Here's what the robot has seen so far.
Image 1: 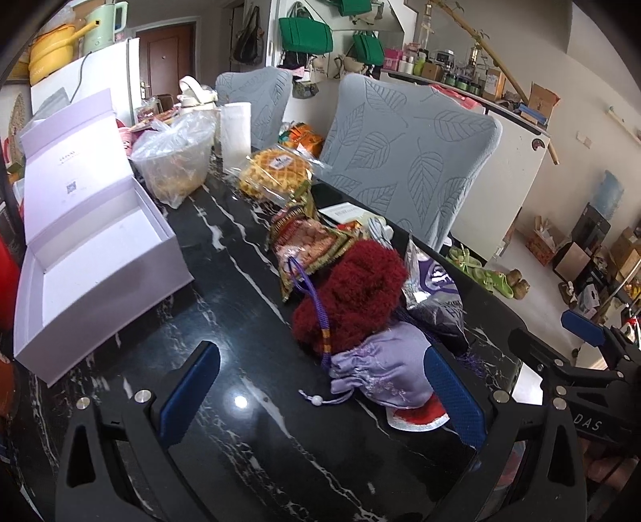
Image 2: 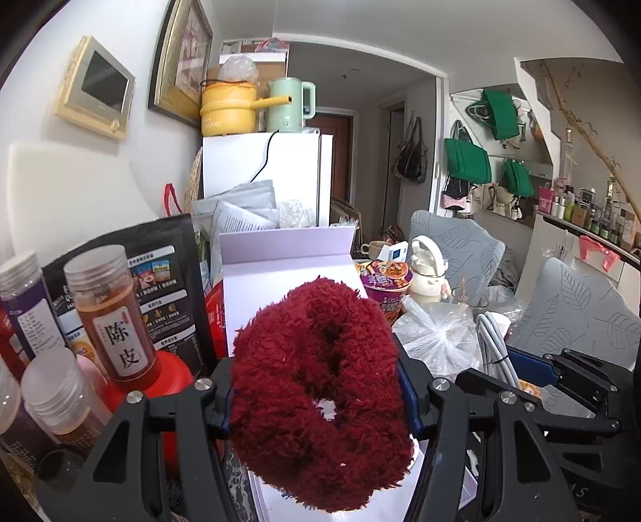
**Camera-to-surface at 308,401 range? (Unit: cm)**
7.2 cm

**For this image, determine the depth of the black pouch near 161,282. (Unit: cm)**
24.4 cm

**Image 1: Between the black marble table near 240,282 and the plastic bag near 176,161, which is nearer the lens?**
The black marble table

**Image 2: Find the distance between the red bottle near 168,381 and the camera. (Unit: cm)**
17.8 cm

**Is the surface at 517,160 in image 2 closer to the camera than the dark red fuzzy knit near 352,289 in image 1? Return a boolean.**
False

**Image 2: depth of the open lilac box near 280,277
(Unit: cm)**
38.5 cm

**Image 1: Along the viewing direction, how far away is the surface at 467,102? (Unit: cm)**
90.2 cm

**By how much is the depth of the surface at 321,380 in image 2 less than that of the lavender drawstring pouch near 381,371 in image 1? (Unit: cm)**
6.0 cm

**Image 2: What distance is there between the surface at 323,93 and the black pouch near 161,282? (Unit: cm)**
316.3 cm

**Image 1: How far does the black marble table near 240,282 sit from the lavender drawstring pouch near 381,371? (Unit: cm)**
15.8 cm

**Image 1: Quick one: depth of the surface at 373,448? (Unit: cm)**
14.0 cm

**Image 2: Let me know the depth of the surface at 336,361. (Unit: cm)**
9.0 cm

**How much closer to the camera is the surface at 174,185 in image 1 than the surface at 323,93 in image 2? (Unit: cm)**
217.2 cm

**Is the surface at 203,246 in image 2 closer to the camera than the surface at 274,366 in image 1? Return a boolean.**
False

